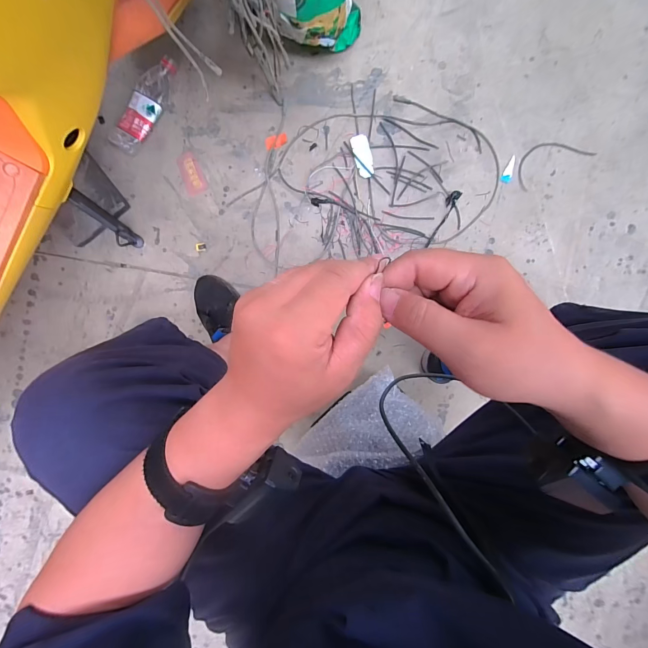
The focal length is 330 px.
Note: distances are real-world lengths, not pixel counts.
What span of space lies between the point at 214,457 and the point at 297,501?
218 mm

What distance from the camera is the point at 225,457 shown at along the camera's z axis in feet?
0.666

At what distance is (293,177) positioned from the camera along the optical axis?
737 mm

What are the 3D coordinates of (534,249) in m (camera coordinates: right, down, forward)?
(0.473, -0.167, 0.728)

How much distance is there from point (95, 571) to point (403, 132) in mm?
845

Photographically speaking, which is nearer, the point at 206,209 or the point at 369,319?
the point at 369,319

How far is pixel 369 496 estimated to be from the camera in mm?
367

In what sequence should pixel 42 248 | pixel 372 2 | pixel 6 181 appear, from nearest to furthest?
pixel 6 181 < pixel 372 2 < pixel 42 248

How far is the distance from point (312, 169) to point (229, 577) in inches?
28.85

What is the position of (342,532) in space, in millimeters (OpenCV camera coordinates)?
(19, 216, 338)

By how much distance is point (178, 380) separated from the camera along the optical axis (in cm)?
33.2

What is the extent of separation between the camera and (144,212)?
2.492 ft

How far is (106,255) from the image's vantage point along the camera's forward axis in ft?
2.534

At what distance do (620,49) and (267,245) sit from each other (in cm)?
86.7

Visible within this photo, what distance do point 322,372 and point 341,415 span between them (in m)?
0.440

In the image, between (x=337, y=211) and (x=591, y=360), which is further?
(x=337, y=211)

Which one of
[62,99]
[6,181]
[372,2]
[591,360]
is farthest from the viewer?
[372,2]

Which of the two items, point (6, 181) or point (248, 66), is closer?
point (6, 181)

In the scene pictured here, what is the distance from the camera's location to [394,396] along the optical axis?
586mm

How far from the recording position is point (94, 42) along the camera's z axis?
0.428m

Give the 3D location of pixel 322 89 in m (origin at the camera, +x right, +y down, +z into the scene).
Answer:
(-0.004, -0.521, 0.719)

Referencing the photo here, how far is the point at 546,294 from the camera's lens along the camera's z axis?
2.473ft

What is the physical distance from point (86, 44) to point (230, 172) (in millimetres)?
339
